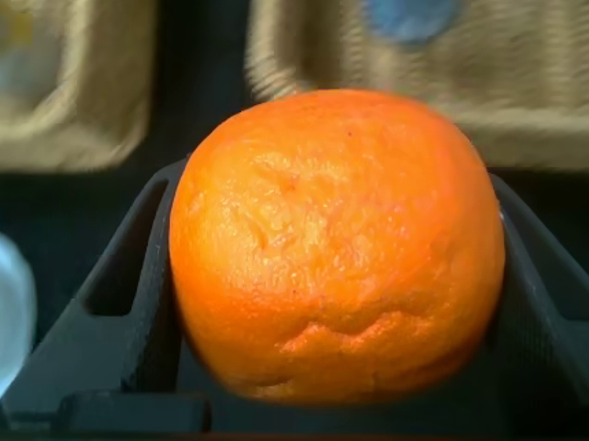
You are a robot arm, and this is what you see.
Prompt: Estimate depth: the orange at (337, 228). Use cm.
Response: 7.1 cm

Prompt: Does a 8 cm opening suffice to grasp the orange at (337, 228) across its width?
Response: Yes

